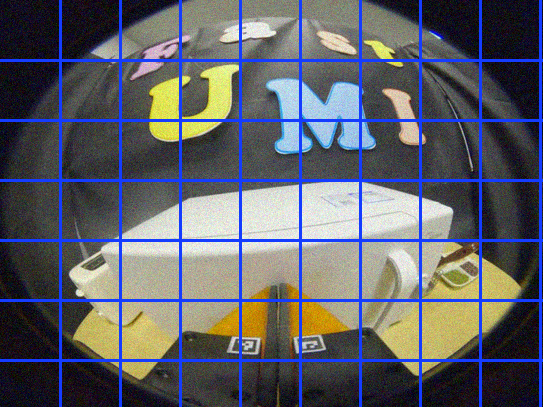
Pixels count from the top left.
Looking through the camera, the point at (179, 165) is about 51.8 centimeters away.
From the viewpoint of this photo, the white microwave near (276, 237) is 14.5 centimeters away.
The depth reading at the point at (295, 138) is 54.5 centimeters.
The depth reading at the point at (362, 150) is 56.0 centimeters.
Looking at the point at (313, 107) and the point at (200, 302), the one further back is the point at (313, 107).
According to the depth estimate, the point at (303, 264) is 14.0 centimeters from the camera.
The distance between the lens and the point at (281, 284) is 14.2 centimeters.
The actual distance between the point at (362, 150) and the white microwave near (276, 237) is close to 57.9 centimeters.
